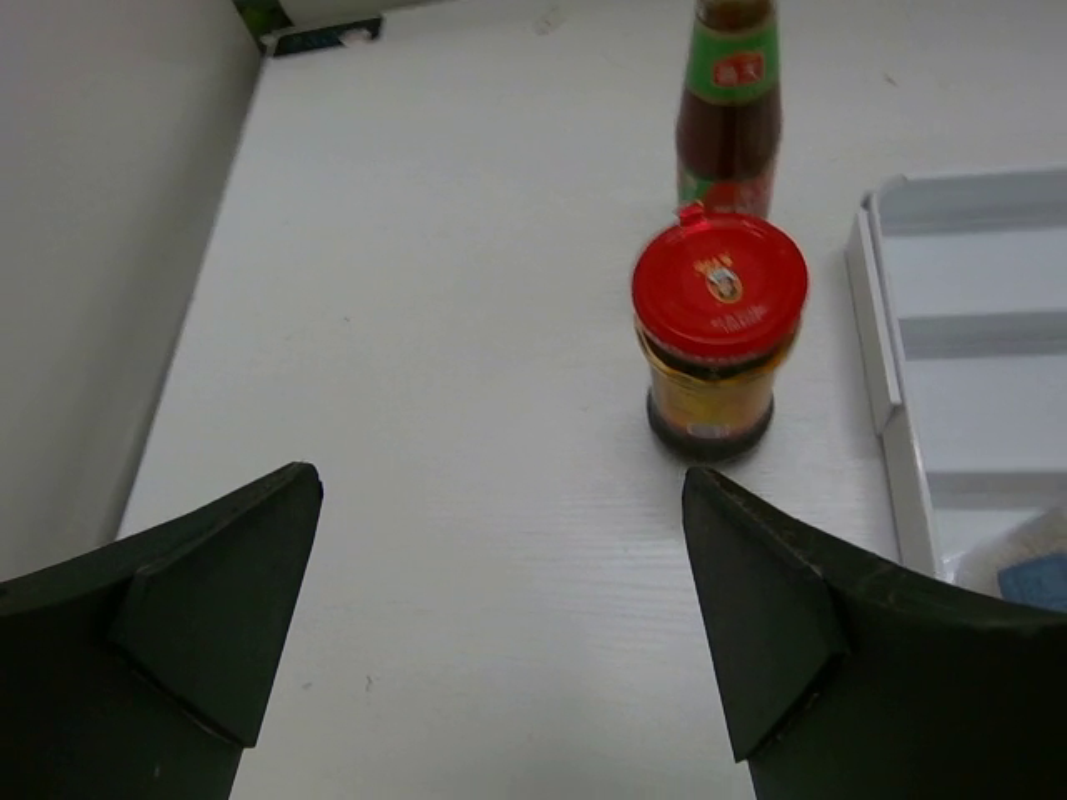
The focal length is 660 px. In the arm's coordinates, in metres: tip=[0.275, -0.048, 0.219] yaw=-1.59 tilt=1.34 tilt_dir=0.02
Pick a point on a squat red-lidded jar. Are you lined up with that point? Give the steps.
Squat red-lidded jar: pixel (721, 282)
Going straight down, the gripper lands at: (589, 616)
Error right in the picture ≈ 0.067 m
Error up in the picture ≈ 0.100 m
Picture right, in the arm's axes = (cos(yaw), sin(yaw)) = (cos(-1.59), sin(-1.59)) = (-0.019, -1.000)
Picture up, in the arm's axes = (-sin(yaw), cos(yaw)) = (1.000, -0.019)
Move = error right × picture right + error up × picture up = 0.067 × (-0.019, -1.000) + 0.100 × (1.000, -0.019) = (0.099, -0.069) m
New position = tip + move = (0.275, -0.048) + (0.099, -0.069) = (0.374, -0.117) m
Length of the move = √(0.099² + (-0.069)²) = 0.121 m
Lined up (within 0.02 m)? 0.121 ≥ 0.02, so no
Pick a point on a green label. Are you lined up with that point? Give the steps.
Green label: pixel (731, 70)
Going straight down, the gripper lands at: (589, 616)
Error right in the picture ≈ 0.084 m
Error up in the picture ≈ 0.205 m
Picture right, in the arm's axes = (cos(yaw), sin(yaw)) = (cos(-1.59), sin(-1.59)) = (-0.019, -1.000)
Picture up, in the arm's axes = (-sin(yaw), cos(yaw)) = (1.000, -0.019)
Move = error right × picture right + error up × picture up = 0.084 × (-0.019, -1.000) + 0.205 × (1.000, -0.019) = (0.203, -0.088) m
New position = tip + move = (0.275, -0.048) + (0.203, -0.088) = (0.478, -0.136) m
Length of the move = √(0.203² + (-0.088)²) = 0.221 m
Lined up (within 0.02 m)? 0.221 ≥ 0.02, so no
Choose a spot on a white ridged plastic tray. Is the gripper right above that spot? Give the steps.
White ridged plastic tray: pixel (957, 257)
Going straight down, the gripper lands at: (589, 616)
Error right in the picture ≈ 0.216 m
Error up in the picture ≈ 0.186 m
Picture right, in the arm's axes = (cos(yaw), sin(yaw)) = (cos(-1.59), sin(-1.59)) = (-0.019, -1.000)
Picture up, in the arm's axes = (-sin(yaw), cos(yaw)) = (1.000, -0.019)
Move = error right × picture right + error up × picture up = 0.216 × (-0.019, -1.000) + 0.186 × (1.000, -0.019) = (0.182, -0.220) m
New position = tip + move = (0.275, -0.048) + (0.182, -0.220) = (0.457, -0.268) m
Length of the move = √(0.182² + (-0.220)²) = 0.286 m
Lined up (within 0.02 m)? 0.286 ≥ 0.02, so no
